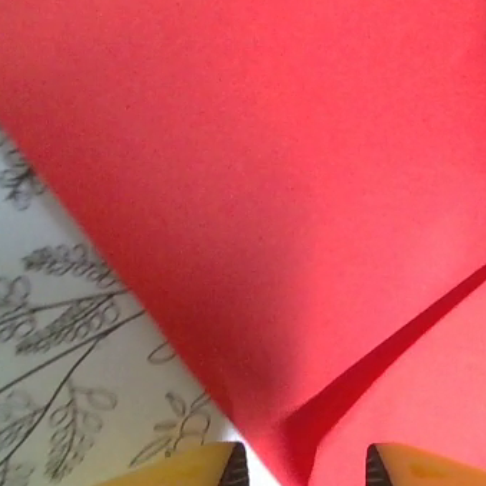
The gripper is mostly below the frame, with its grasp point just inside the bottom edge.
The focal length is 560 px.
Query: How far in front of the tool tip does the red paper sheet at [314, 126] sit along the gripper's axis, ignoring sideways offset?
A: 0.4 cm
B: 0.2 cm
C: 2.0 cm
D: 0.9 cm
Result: C
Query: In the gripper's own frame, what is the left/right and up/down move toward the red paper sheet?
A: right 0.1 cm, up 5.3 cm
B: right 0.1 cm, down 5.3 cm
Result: A
